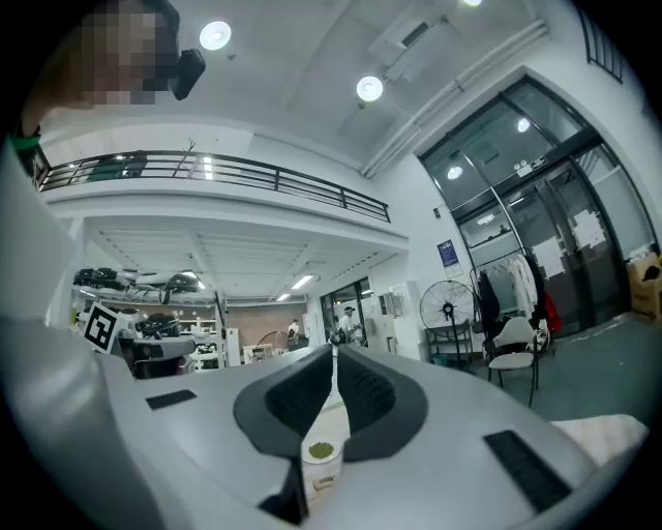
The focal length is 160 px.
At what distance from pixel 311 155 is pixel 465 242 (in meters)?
3.896

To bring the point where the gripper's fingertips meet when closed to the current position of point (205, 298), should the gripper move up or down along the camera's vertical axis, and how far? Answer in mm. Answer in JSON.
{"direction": "down", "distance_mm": 301}

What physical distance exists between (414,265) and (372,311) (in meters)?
1.408

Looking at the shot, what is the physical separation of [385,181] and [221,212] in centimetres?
400.1

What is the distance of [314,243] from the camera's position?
2.734 m

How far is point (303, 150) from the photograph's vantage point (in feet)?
10.543

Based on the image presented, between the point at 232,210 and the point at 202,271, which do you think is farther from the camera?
the point at 202,271

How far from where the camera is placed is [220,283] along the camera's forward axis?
4.099 metres

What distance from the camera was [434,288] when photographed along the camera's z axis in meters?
2.104

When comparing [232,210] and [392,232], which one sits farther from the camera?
[392,232]

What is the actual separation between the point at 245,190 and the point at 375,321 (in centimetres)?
349.8

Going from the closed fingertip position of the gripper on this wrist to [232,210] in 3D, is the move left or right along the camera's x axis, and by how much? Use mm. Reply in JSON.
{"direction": "left", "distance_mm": 1219}

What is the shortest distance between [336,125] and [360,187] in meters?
1.959

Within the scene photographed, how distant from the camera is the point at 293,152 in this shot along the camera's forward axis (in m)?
3.000

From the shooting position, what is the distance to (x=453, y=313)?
2.052 meters

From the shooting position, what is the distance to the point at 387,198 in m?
3.868

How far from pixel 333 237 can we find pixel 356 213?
64.7cm

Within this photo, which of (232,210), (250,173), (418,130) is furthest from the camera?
(418,130)

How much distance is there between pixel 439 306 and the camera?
2104 mm

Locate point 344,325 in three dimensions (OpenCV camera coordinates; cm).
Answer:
(22.2, 129.2, 335.6)

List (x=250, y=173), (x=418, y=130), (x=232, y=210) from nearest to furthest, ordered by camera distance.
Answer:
(x=232, y=210), (x=250, y=173), (x=418, y=130)

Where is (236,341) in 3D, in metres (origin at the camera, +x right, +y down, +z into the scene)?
(-3.898, 2.910, 5.259)

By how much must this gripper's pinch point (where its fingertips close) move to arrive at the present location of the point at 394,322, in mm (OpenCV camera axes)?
(1221, 1068, 2876)

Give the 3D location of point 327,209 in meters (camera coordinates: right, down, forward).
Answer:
(-0.114, -0.866, 2.256)

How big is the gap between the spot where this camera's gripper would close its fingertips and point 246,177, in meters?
2.788

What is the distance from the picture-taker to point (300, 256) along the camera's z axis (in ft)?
10.763

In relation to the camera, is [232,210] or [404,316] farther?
[404,316]
